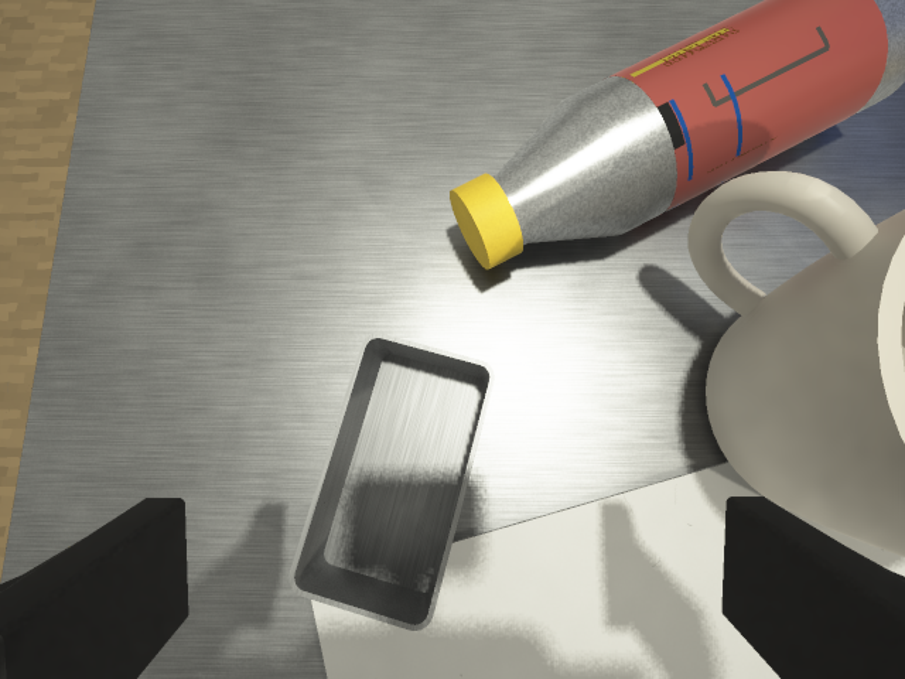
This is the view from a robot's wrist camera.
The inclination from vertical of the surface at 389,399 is 90°.
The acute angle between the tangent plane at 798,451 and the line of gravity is 3°.
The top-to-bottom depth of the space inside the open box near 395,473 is 31 millimeters.
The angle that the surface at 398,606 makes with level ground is 90°.
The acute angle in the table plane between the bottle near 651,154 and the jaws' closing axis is 28°.
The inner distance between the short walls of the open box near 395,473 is 77 millimeters.
